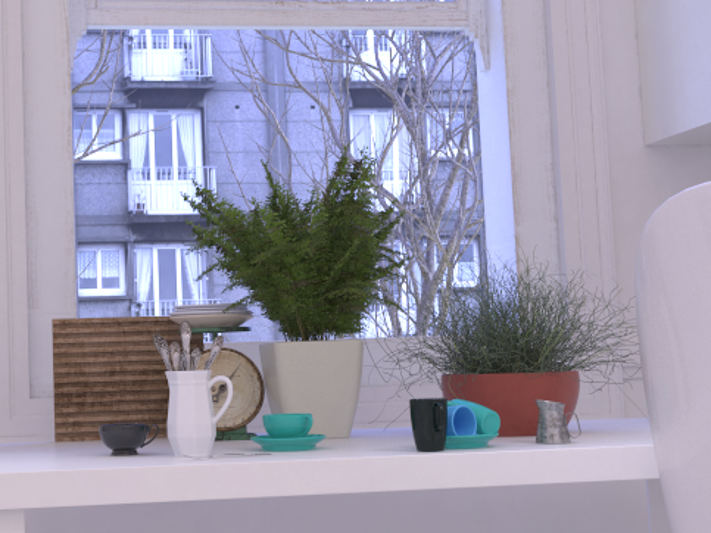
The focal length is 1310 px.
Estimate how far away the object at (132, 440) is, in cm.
207.3
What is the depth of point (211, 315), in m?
2.46
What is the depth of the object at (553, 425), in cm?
202.7
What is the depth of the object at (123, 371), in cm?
254.1
